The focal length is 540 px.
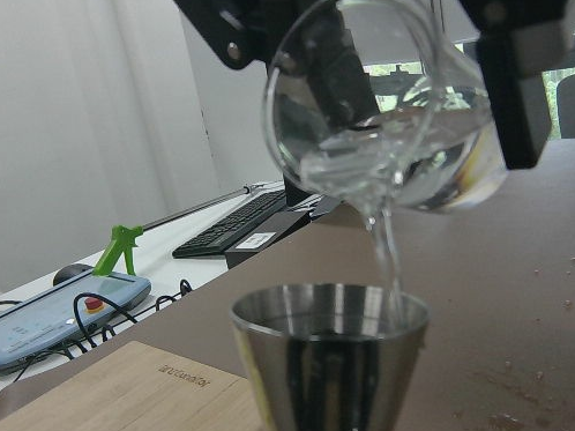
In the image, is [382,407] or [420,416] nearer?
[382,407]

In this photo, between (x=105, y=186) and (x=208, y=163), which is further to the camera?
(x=105, y=186)

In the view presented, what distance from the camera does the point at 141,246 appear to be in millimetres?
1381

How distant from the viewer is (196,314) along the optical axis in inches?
26.73

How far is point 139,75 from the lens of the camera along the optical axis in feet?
8.294

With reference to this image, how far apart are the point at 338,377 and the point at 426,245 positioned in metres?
0.678

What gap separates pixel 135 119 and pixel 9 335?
6.047 feet

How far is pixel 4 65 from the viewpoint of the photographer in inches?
95.18

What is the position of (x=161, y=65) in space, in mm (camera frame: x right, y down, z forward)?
(-573, -681, 2438)

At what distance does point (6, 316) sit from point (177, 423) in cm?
72.1

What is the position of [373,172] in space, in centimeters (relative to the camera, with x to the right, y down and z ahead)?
(2.2, -1.1, 13.9)

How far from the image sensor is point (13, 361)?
0.827 meters

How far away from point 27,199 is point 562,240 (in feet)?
7.940

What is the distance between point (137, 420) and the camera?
45.9 centimetres

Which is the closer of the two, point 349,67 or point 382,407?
point 382,407

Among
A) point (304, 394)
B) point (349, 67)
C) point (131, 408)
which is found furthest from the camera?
point (131, 408)

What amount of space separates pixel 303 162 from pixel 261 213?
47.37 inches

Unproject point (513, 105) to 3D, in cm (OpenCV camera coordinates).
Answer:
(5.7, -2.8, 13.6)

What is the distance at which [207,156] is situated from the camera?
2.471 meters

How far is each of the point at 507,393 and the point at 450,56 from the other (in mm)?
370

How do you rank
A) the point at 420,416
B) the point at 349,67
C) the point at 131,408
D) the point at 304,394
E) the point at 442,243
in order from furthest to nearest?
the point at 442,243 → the point at 131,408 → the point at 420,416 → the point at 349,67 → the point at 304,394

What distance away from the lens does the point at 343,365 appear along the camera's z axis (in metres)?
0.109

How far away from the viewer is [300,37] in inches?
5.57
